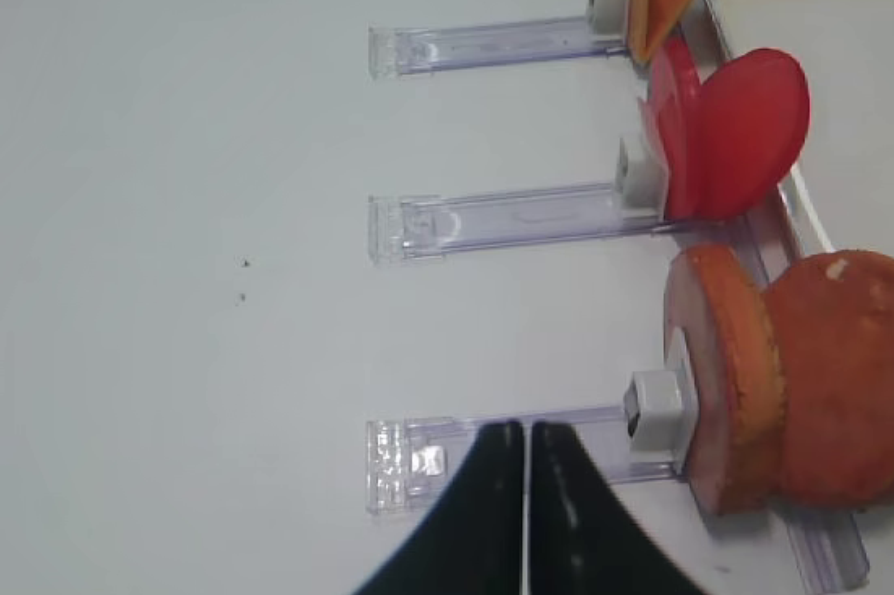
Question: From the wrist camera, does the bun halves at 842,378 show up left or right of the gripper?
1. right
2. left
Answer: 1

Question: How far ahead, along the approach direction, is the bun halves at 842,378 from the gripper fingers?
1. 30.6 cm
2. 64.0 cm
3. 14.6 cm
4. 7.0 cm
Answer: 3

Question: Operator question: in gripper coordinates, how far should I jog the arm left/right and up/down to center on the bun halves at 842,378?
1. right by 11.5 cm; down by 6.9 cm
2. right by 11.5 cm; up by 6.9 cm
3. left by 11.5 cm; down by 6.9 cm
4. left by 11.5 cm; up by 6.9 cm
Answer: 1

